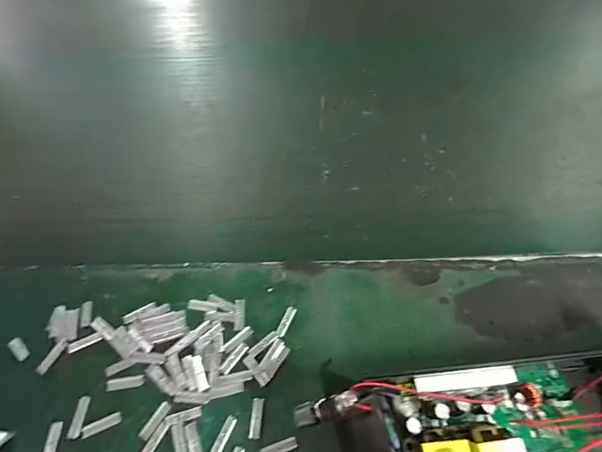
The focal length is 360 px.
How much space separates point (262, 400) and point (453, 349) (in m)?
0.186

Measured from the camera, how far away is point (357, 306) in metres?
0.358

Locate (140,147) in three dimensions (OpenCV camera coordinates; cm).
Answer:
(-54.5, -26.8, 121.8)

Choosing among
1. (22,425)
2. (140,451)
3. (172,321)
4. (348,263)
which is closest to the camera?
(140,451)

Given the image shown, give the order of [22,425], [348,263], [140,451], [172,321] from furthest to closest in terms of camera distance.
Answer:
[22,425] > [348,263] > [172,321] > [140,451]

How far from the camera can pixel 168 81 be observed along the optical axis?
127.2 centimetres

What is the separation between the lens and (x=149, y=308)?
35.9cm

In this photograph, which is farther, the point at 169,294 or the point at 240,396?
the point at 169,294

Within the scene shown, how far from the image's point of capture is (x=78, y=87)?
1177mm

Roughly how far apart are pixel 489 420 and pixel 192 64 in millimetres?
1339

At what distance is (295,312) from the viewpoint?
0.356 metres

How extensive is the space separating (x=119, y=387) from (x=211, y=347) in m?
0.087

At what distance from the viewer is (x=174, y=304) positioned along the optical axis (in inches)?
14.20

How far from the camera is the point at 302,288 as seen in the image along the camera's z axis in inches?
14.50

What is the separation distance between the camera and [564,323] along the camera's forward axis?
1.154 feet

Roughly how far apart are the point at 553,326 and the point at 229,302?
32.1 cm

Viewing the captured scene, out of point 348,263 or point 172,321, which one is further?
point 348,263

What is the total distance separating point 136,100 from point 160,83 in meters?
0.102

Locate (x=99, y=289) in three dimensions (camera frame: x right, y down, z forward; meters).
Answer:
(-0.208, 0.066, 0.370)

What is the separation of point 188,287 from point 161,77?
114.2 cm

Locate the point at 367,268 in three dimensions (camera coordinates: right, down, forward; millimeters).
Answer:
(71, 45, 382)

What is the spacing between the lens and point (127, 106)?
1.241m

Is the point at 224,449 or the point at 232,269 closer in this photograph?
the point at 224,449
